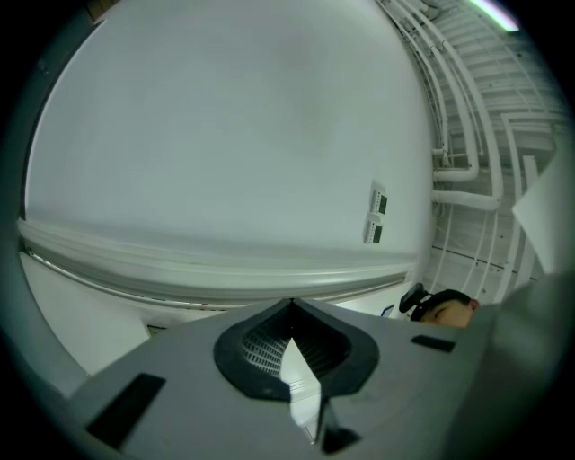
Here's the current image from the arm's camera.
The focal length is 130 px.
- What's the length of the vector from the surface at x=179, y=152 to the surface at x=218, y=168?
- About 9.1 centimetres.
- Does the white wall at x=225, y=134 lie farther from the camera than the surface at x=311, y=293? Yes or no?
- No.
- From where this photo was taken, how far away is the surface at x=384, y=159?
- About 42.6 centimetres.
- What's the distance to the surface at x=179, y=152 from the camera position?
- About 19.9 centimetres.
- Determine the distance from the surface at x=188, y=274 to the white wall at x=225, y=134.
- About 29.9 centimetres.
- So how far is the surface at x=384, y=159 from the surface at x=196, y=166?
- About 59.9 centimetres.
